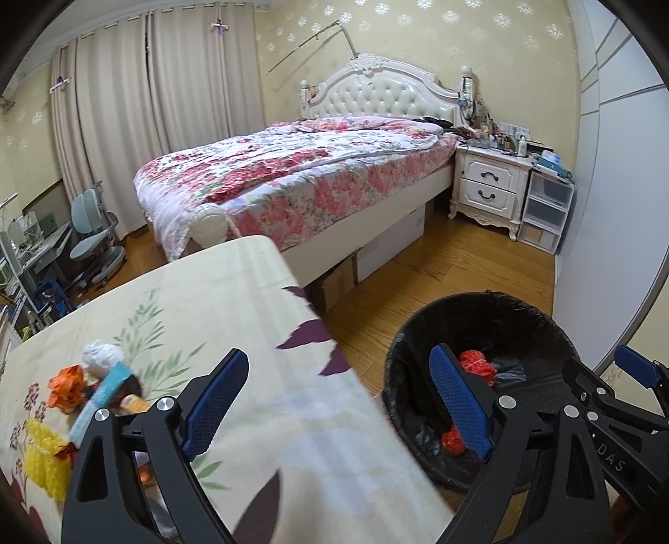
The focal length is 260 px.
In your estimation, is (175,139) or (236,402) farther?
(175,139)

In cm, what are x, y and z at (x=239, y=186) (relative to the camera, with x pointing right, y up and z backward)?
(-25.0, 24.5, -60.3)

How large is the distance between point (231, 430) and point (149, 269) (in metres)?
1.981

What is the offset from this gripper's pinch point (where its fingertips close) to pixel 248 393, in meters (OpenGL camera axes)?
(-0.066, -0.050, -0.043)

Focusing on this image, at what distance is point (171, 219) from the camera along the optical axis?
550 mm

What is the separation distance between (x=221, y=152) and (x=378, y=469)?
153.8 cm

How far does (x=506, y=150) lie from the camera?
130.8 cm

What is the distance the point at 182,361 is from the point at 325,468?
15.5 cm

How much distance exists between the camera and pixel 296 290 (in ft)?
0.886

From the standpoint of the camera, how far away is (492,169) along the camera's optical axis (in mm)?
1308

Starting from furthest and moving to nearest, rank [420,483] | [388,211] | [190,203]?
[388,211]
[190,203]
[420,483]

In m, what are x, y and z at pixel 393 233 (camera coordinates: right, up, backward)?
(0.291, 0.243, -1.270)

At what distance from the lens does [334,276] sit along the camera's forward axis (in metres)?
1.037

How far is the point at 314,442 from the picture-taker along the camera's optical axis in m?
0.145

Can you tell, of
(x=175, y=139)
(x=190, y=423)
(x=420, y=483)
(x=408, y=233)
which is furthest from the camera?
(x=175, y=139)

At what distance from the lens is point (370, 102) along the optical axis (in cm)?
192.2

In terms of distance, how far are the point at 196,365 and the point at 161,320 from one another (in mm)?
92

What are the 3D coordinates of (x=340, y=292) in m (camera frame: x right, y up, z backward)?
(0.022, -0.049, -1.132)

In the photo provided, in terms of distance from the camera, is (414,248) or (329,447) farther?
(414,248)

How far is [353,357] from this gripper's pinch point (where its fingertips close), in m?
0.834

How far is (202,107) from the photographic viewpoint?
2.063 metres

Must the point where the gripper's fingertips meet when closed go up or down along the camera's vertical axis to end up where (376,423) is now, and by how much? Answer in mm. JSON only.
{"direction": "down", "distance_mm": 63}

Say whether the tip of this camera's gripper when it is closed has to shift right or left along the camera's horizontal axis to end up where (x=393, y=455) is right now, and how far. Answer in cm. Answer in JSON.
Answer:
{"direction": "right", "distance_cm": 3.7}

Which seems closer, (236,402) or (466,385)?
(466,385)

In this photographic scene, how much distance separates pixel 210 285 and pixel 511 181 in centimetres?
171.7

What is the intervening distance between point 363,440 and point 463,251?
4.846ft

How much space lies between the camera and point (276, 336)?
0.219 meters
